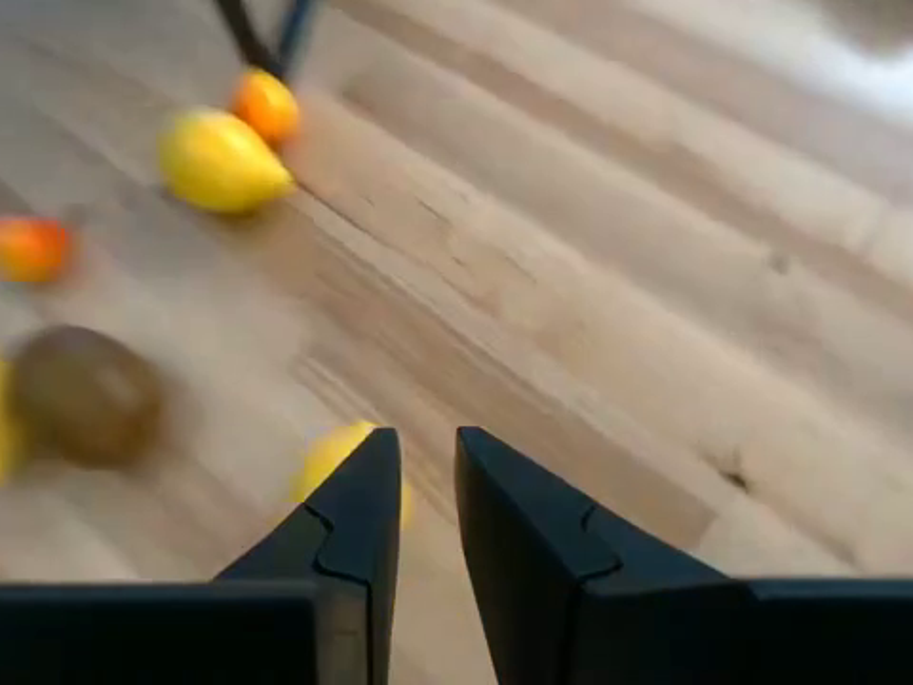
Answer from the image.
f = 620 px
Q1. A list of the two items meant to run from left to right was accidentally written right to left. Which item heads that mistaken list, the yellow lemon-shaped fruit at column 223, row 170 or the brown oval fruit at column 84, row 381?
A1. the yellow lemon-shaped fruit

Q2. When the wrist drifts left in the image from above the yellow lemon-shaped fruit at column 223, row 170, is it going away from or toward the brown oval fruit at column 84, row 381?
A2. toward

